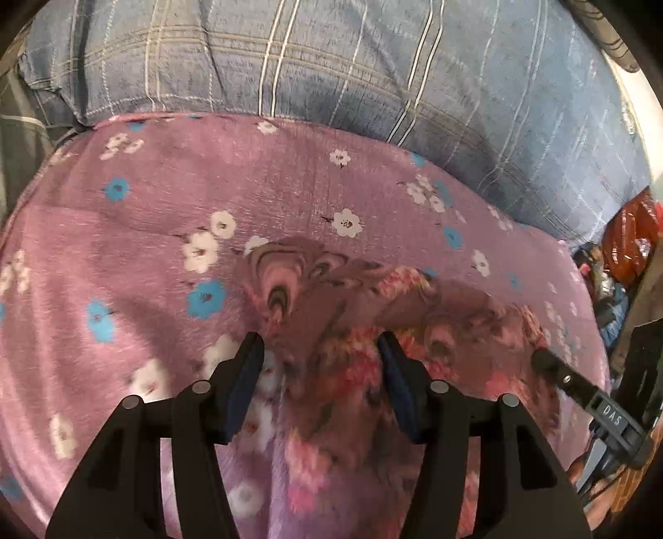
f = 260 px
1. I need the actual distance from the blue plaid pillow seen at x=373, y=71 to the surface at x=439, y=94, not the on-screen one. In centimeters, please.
Estimated: 7.7 centimeters.
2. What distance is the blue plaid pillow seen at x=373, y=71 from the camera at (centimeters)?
About 19.0 centimeters from the camera.
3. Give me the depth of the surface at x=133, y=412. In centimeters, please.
5.4 centimeters or so.
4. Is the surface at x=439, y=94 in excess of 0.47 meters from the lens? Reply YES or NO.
NO.
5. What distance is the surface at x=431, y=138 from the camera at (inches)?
9.6 inches or so.
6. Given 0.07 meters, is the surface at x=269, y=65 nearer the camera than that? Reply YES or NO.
NO.
